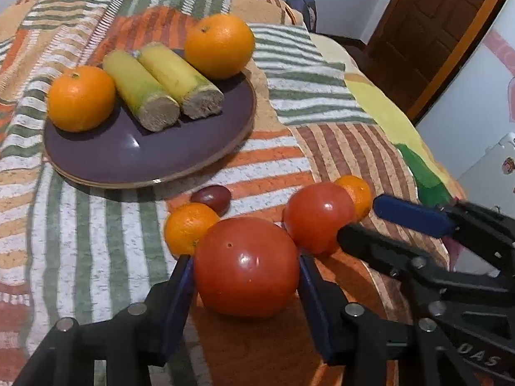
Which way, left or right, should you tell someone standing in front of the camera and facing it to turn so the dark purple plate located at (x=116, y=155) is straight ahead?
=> right
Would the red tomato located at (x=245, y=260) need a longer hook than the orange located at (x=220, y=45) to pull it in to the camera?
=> no
